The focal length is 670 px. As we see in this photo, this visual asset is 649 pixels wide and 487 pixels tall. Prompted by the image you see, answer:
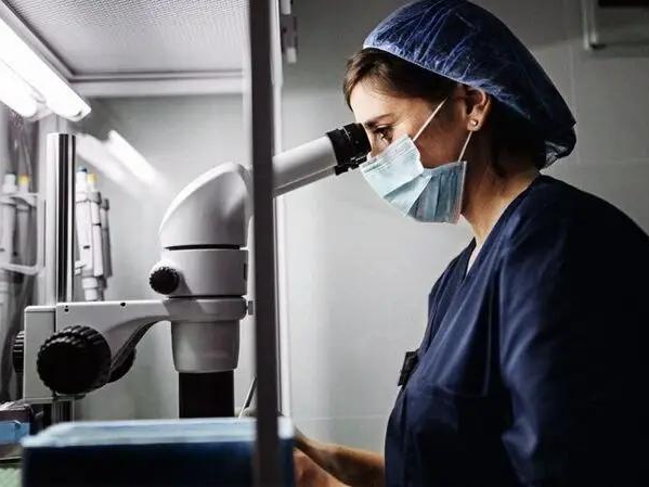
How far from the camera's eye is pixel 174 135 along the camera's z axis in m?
1.67

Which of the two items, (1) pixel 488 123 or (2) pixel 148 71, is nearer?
(1) pixel 488 123

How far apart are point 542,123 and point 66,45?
96cm

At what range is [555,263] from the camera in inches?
32.3

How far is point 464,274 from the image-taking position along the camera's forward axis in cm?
111

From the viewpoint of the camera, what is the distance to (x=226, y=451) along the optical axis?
49 cm

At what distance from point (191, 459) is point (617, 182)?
1.64 m

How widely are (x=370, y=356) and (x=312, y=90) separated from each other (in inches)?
28.8

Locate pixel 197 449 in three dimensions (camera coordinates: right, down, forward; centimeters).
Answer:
(-9, 15, 49)

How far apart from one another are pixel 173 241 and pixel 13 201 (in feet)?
2.33

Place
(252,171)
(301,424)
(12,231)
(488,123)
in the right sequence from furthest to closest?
(301,424)
(12,231)
(488,123)
(252,171)

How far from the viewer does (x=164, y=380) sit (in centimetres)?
156

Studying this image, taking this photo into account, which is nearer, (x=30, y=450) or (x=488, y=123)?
(x=30, y=450)

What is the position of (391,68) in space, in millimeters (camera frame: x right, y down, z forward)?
(108, -281, 1078)

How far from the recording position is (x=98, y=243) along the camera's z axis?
4.90ft

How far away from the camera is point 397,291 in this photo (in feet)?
5.93

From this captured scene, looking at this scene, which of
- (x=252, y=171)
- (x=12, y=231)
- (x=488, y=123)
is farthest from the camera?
(x=12, y=231)

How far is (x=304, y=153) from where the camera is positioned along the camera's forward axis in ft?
3.17

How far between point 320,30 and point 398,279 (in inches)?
27.9

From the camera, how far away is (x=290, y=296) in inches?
70.3

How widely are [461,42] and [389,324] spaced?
0.95 m

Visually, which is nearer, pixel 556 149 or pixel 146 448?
pixel 146 448

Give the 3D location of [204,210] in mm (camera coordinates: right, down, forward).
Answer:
(-154, -42, 850)
